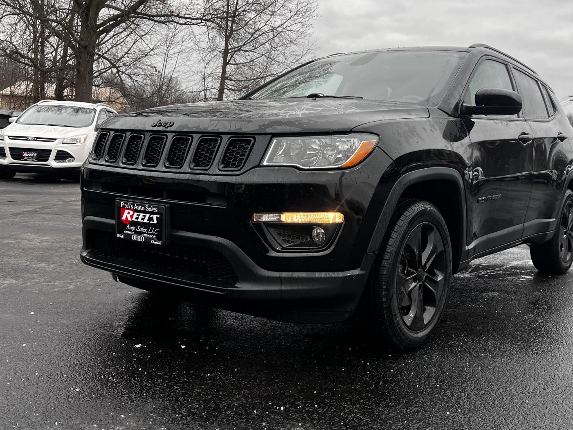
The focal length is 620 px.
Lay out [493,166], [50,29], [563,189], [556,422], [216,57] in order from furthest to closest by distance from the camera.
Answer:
1. [216,57]
2. [50,29]
3. [563,189]
4. [493,166]
5. [556,422]

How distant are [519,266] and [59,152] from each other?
10.3 m

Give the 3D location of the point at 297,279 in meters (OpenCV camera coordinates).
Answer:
(0.05, 0.30, 2.93)

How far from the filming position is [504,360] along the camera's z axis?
3377 millimetres

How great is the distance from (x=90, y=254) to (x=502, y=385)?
2335 mm

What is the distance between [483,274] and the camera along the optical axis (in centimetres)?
577

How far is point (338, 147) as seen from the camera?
2.95m

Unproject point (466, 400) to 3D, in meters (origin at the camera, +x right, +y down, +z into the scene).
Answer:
(0.83, 0.85, 2.83)

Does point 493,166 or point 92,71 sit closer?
point 493,166

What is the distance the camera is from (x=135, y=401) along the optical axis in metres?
2.79

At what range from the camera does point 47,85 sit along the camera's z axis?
25.0 metres

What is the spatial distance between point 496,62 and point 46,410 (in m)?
3.80

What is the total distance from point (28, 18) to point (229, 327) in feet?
71.1

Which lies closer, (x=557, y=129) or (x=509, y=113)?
(x=509, y=113)

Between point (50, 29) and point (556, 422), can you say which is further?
point (50, 29)

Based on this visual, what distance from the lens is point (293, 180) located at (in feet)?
9.44

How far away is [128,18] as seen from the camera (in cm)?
2354

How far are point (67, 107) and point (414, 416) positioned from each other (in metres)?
13.7

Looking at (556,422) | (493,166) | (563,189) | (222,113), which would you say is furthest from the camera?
(563,189)

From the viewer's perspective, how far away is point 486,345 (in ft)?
11.8

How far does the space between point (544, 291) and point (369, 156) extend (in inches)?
113

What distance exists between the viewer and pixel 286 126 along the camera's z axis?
2.97m

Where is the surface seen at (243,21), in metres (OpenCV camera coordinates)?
(-1.70, -7.80, 25.24)
